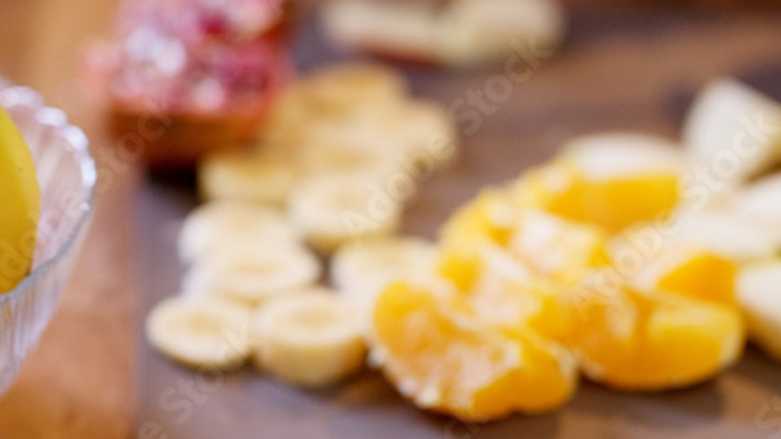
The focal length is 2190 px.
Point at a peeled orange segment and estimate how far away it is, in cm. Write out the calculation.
Pixel: (464, 357)
Opposite edges: (373, 321), (570, 396)
Apparent span = sqrt((570 - 373)^2 + (396 - 321)^2) = 211 px
Physical span: about 6.5 cm
Distance from the camera = focal length * physical span / apparent span = 2190 * 6.5 / 211 = 67.5 cm
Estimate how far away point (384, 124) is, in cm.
83.9
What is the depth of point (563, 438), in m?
0.676
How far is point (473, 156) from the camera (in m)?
0.830
